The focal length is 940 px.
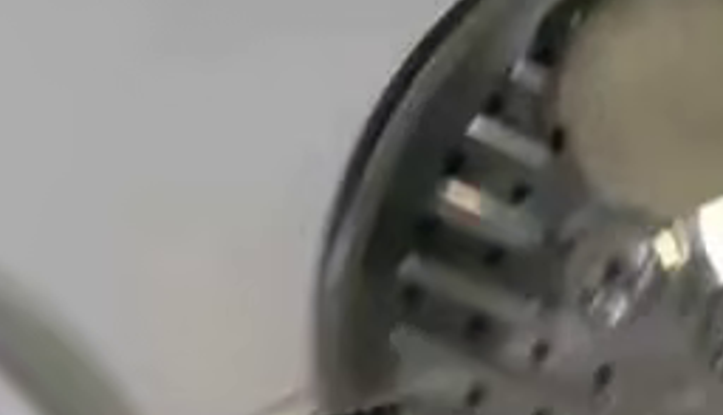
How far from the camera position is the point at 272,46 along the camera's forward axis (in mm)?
452

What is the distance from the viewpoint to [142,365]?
459 mm

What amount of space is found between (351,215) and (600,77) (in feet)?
0.29

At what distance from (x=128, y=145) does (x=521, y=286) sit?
21.6 centimetres

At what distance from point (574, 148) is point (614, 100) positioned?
28mm

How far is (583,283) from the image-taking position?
316 mm

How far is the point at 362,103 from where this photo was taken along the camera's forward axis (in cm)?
45.6

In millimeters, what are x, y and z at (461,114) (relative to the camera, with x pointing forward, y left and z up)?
(305, -33, 30)

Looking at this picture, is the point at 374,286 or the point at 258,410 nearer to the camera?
the point at 374,286

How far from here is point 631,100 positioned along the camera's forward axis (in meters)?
0.28

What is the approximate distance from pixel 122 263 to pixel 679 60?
0.28 meters

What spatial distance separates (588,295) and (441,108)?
83 millimetres

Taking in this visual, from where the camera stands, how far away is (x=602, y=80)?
0.920 ft

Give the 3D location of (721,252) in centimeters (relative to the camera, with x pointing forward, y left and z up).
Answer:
(31.7, -12.8, -1.6)

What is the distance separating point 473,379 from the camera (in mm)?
319

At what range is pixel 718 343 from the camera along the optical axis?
0.32 metres

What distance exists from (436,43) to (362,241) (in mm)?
65

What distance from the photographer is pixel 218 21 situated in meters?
0.45

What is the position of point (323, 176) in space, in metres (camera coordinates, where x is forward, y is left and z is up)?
(0.457, 0.016, 0.015)

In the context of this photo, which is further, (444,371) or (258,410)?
(258,410)

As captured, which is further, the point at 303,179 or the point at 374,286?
the point at 303,179
